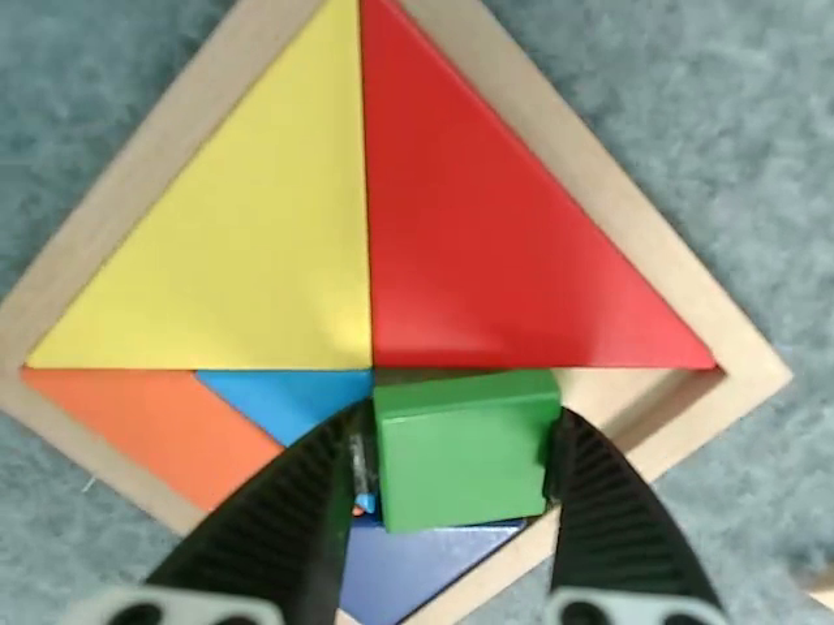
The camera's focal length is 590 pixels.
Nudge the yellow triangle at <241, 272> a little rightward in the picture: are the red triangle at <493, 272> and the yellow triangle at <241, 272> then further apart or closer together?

closer together

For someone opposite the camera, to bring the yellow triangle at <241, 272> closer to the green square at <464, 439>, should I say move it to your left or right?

left

